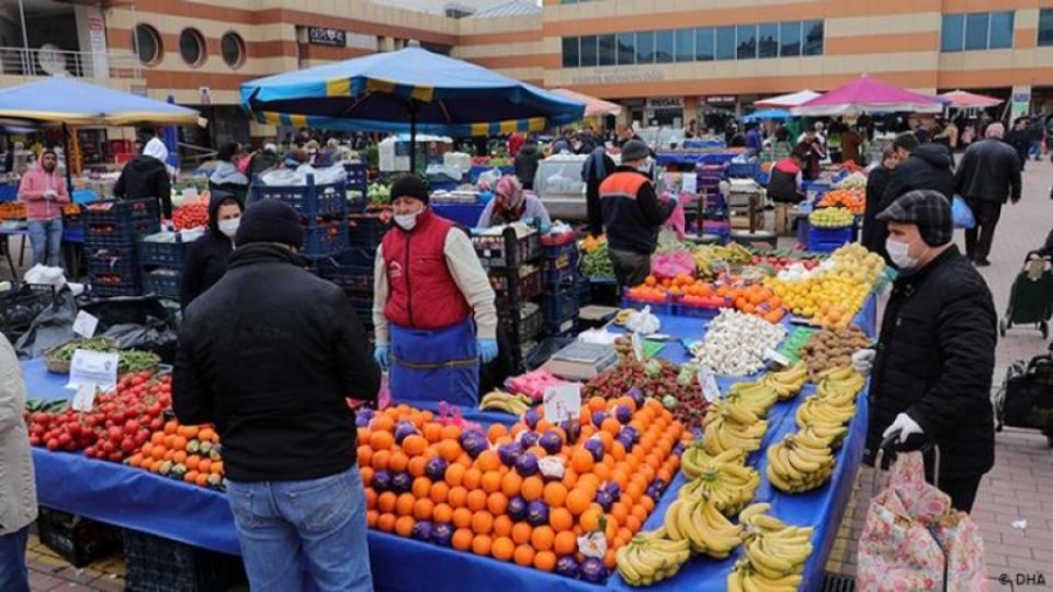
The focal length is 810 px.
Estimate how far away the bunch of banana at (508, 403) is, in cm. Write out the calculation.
Edges: (481, 398), (531, 406)
True size ≈ 29.4 cm
Apparent size = √((531 - 481)² + (406 - 398)²) = 51 px
Depth = focal length · true size / apparent size = 810 · 29.4 / 51 = 466.9 cm
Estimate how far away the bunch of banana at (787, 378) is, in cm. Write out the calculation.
Edges: (761, 381), (806, 364)
True size ≈ 29.0 cm
Apparent size = √((806 - 761)² + (381 - 364)²) = 48 px
Depth = focal length · true size / apparent size = 810 · 29.0 / 48 = 489.4 cm
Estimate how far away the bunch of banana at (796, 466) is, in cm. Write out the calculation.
Edges: (767, 462), (836, 462)
True size ≈ 30.8 cm
Apparent size = 836 - 767 = 69 px
Depth = focal length · true size / apparent size = 810 · 30.8 / 69 = 361.6 cm
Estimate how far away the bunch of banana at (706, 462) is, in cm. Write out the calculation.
Edges: (680, 464), (745, 464)
True size ≈ 29.8 cm
Apparent size = 745 - 680 = 65 px
Depth = focal length · true size / apparent size = 810 · 29.8 / 65 = 371.4 cm
